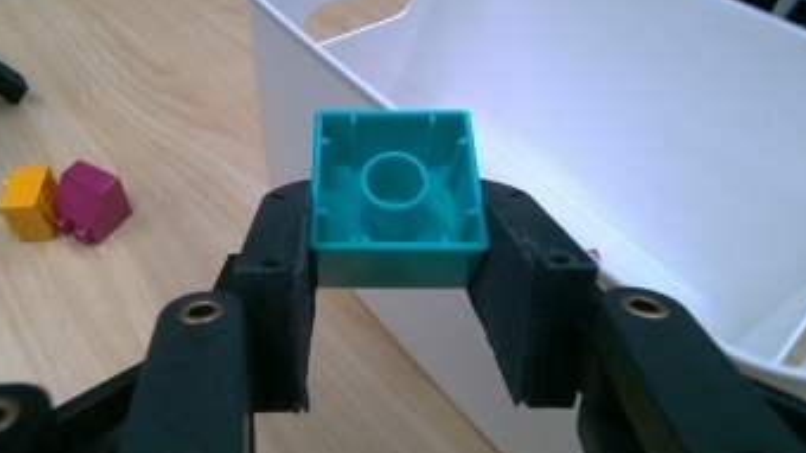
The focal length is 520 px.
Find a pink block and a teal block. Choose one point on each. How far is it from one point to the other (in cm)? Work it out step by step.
Pink block: at (91, 200), depth: about 28.6 cm
Teal block: at (397, 226), depth: about 8.9 cm
Gap across the image: about 15.2 cm
Depth gap = 28.6 - 8.9 = 19.7 cm
Distance = sqrt(gap across the image^2 + depth gap^2) = sqrt(15.2^2 + 19.7^2) = 24.9 cm
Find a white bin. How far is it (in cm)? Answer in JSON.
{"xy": [660, 105], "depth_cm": 27.4}
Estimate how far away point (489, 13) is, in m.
0.328
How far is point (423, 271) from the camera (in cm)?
8.9
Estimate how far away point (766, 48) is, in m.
0.229
